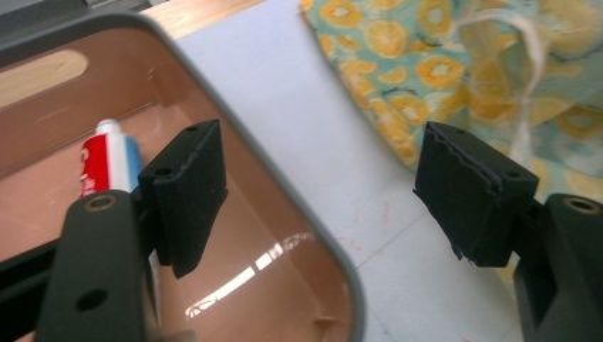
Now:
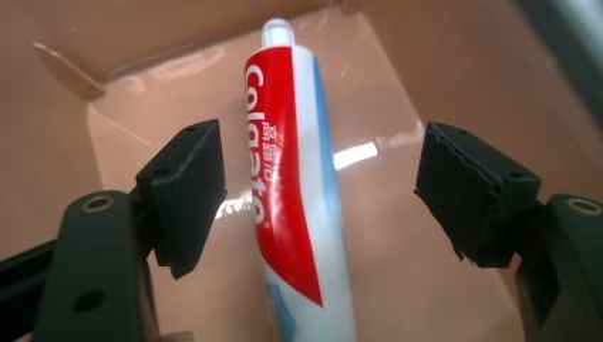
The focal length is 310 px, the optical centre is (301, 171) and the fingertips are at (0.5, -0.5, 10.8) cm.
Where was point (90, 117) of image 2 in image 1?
out of view
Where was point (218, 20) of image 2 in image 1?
[74, 129]
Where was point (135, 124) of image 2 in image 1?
[14, 210]
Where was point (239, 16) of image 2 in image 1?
[87, 125]
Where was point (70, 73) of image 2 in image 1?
out of view
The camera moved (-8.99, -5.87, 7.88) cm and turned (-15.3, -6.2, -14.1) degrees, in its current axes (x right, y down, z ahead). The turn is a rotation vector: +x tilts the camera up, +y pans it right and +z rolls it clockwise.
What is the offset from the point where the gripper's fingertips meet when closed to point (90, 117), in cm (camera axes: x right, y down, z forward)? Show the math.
In image 1: out of view, so can't triangulate
Estimated depth ≈ 17.7 cm
Right of the camera ≈ -12.2 cm
Down from the camera ≈ -3.1 cm
From the fingertips = (right, down, depth) - fingertips = (-12.2, -3.1, 17.7) - (0.5, -0.5, 10.8) = (-12.7, -2.6, 6.9) cm
Is that point where the fingertips would close? no
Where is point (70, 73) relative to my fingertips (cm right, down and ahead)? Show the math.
In image 1: out of view, so can't triangulate
Estimated depth ≈ 17.1 cm
Right of the camera ≈ -12.9 cm
Down from the camera ≈ -5.5 cm
From the fingertips = (right, down, depth) - fingertips = (-12.9, -5.5, 17.1) - (0.5, -0.5, 10.8) = (-13.4, -5.0, 6.3) cm
Is that point where the fingertips would close? no
